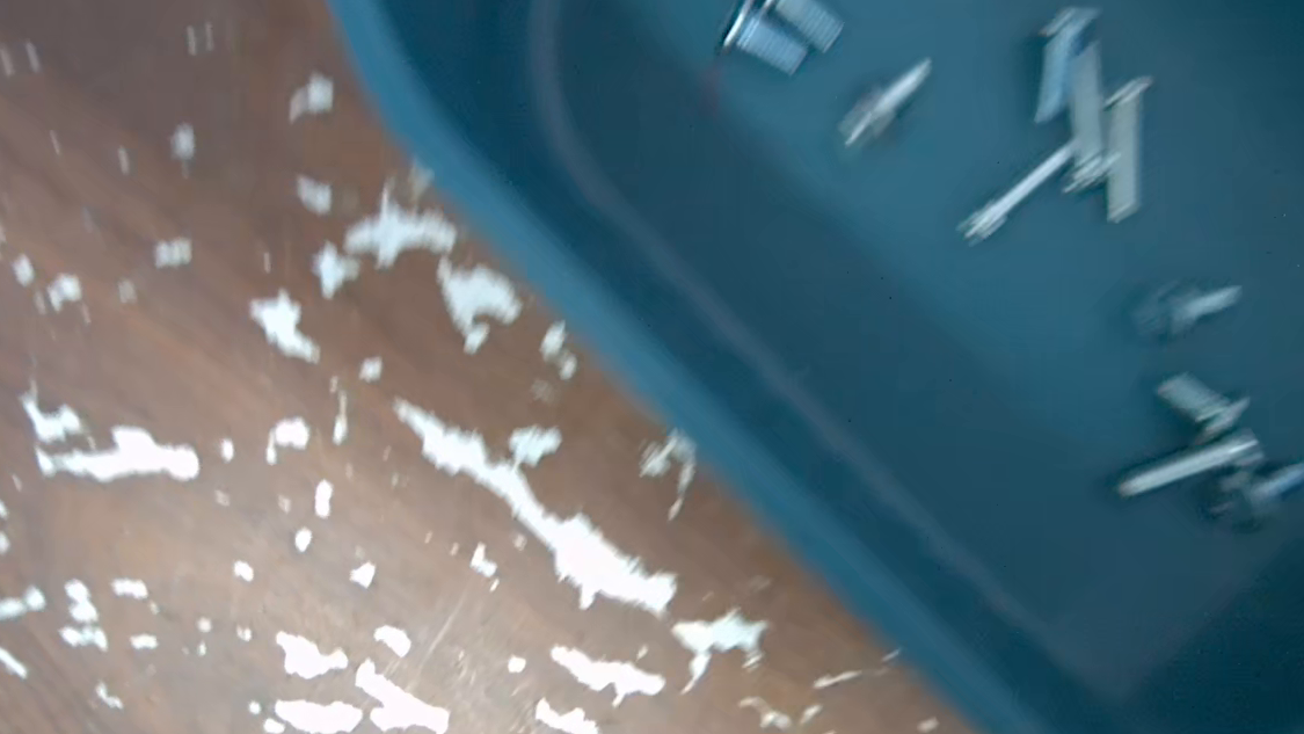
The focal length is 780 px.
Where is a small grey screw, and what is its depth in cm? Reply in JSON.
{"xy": [1175, 305], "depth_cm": 15.4}
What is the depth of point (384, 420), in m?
0.164
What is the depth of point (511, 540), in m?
0.166
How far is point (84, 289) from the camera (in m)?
0.164
